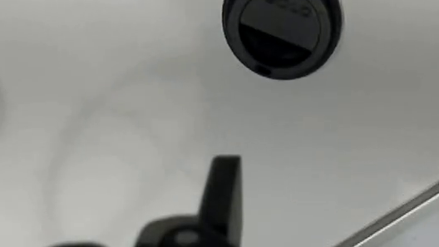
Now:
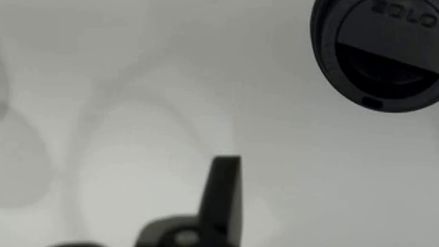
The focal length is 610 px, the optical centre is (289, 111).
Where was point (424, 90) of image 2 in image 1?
[301, 62]
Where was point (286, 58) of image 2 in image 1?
[202, 32]
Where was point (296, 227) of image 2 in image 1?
[202, 168]
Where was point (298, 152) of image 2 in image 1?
[207, 107]
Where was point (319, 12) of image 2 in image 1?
out of view
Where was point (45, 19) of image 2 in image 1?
out of view
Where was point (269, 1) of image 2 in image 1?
out of view
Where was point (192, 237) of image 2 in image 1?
on the gripper
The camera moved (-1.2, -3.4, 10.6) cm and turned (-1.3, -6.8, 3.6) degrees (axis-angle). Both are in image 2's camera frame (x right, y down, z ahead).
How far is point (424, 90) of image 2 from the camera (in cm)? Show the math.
Same point in image 1: (301, 62)
Lens distortion: small
With the camera's turn undone = (301, 62) rotated by (1.3, 6.8, -3.6) degrees = (370, 45)
Shift in x = 370 − 424 = -54 px
Pixels from centre = 370 − 289 = 81 px
Depth = (focal length × move right − pixels from centre × move ahead) ÷ shift = (610 × (-1.2) − 81 × 10.6) ÷ (-54) = (-732 − 858.6) ÷ (-54) = -1590.6 ÷ (-54) = 29.5 cm
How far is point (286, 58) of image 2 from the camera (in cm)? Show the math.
Same point in image 1: (202, 32)
Lens distortion: small
With the camera's turn undone = (202, 32) rotated by (1.3, 6.8, -3.6) degrees = (270, 22)
Shift in y = 22 − 58 = -36 px
Pixels from centre = 22 − 111 = -89 px
Depth = (focal length × move down − pixels from centre × move ahead) ÷ shift = (610 × (-3.4) − (-89) × 10.6) ÷ (-36) = (-2074 − (-943.4)) ÷ (-36) = -1130.6 ÷ (-36) = 31.4 cm
